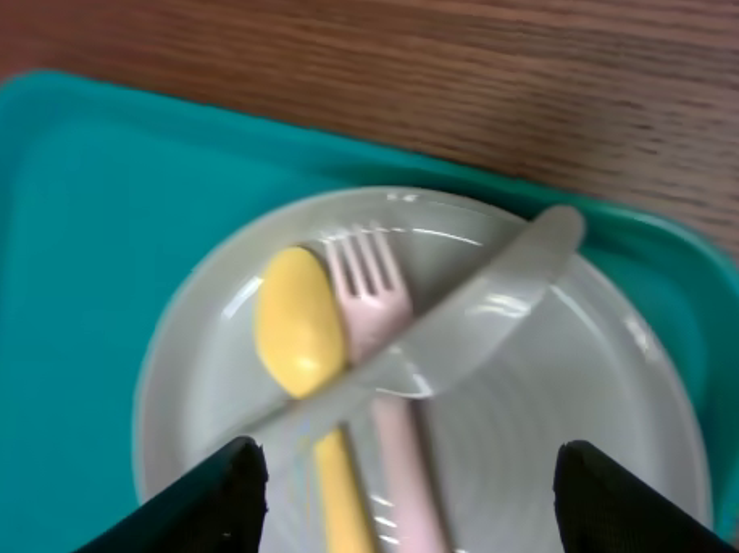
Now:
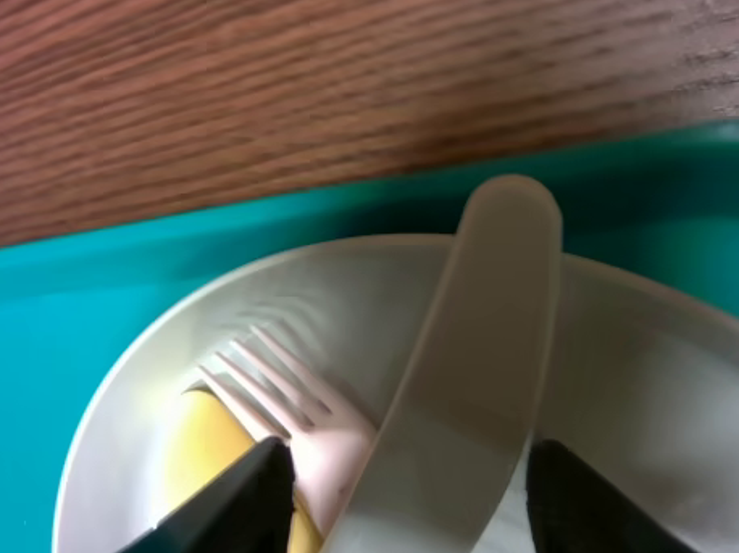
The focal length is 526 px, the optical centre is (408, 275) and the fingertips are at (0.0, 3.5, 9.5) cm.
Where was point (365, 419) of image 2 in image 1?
[410, 299]
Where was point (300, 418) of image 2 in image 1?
[372, 286]
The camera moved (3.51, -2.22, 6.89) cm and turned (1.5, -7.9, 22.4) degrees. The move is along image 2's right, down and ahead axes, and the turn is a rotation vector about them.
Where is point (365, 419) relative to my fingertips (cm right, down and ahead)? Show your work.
In image 1: (410, 299)
Lens distortion: small
Without the rotation = (410, 299) rotated by (-1.5, 7.9, -22.4) degrees = (493, 296)
Parallax in x = 493 - 365 = 128 px
Pixels from centre = 493 - 408 = 85 px
Depth = (focal length * move right - pixels from centre * move ahead) / parallax = (526 * 3.51 - 85 * 6.89) / 128 = (1846.26 - 585.65) / 128 = 1260.61 / 128 = 9.8 cm
Right of the camera = (x - centre x) * depth / focal length = (365 - 408) * 9.8 / 526 = -0.8 cm
Down from the camera = (y - centre y) * depth / focal length = (419 - 275) * 9.8 / 526 = 2.7 cm
Offset = (right, down, depth) - fingertips = (-0.8, 2.7, 9.8) - (0.0, 3.5, 9.5) = (-0.8, -0.8, 0.3) cm
Between the fingers? maybe
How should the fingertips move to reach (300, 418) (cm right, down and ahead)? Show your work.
In image 1: (372, 286)
Lens distortion: small
Without the rotation = (372, 286) rotated by (-1.5, 7.9, -22.4) degrees = (452, 298)
Parallax in x = 452 - 300 = 152 px
Pixels from centre = 452 - 408 = 44 px
Depth = (focal length * move right - pixels from centre * move ahead) / parallax = (526 * 3.51 - 44 * 6.89) / 152 = (1846.26 - 303.16) / 152 = 1543.1 / 152 = 10.2 cm
Right of the camera = (x - centre x) * depth / focal length = (300 - 408) * 10.2 / 526 = -2.1 cm
Down from the camera = (y - centre y) * depth / focal length = (418 - 275) * 10.2 / 526 = 2.8 cm
Offset = (right, down, depth) - fingertips = (-2.1, 2.8, 10.2) - (0.0, 3.5, 9.5) = (-2.1, -0.7, 0.7) cm
Between the fingers? maybe
